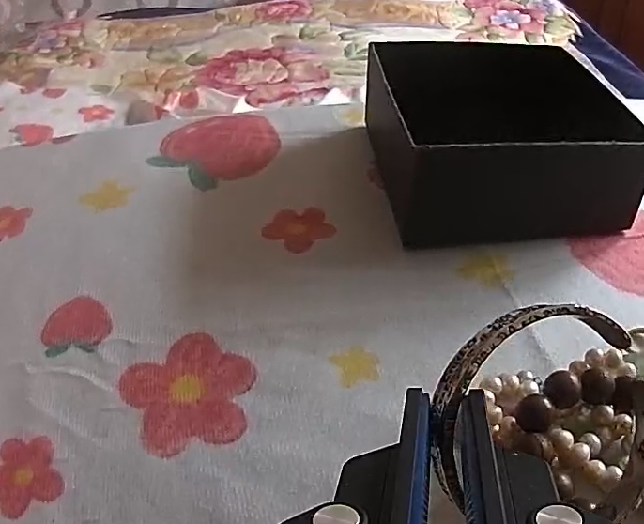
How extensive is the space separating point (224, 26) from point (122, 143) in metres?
1.035

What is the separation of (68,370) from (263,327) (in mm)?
86

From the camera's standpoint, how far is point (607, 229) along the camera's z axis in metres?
0.273

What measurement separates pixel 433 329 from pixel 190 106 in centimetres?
77.2

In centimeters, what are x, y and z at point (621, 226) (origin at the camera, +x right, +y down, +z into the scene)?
(15.5, -1.9, 27.3)

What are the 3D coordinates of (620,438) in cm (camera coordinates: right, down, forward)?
(9.8, 6.1, 17.0)

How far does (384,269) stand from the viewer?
26.2 centimetres

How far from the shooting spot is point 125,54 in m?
1.174

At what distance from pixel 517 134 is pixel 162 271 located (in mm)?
231

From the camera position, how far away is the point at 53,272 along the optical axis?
26.8 cm

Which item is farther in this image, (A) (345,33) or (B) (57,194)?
(A) (345,33)

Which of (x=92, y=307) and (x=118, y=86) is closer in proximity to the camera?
(x=92, y=307)

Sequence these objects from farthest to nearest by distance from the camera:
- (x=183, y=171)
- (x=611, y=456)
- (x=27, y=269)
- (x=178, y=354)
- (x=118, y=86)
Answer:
(x=118, y=86), (x=183, y=171), (x=27, y=269), (x=178, y=354), (x=611, y=456)

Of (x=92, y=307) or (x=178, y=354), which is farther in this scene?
(x=92, y=307)

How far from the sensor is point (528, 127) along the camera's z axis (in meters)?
0.350

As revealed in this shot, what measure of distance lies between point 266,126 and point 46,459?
0.242m

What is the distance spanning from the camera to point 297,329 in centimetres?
23.7

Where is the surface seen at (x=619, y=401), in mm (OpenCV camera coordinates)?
(100, 49, 174)

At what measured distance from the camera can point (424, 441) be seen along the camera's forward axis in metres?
0.102

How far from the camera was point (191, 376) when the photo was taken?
221mm

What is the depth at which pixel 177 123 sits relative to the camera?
0.371 m

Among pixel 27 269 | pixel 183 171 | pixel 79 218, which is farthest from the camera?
pixel 183 171

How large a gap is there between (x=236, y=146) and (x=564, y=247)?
20.0 centimetres
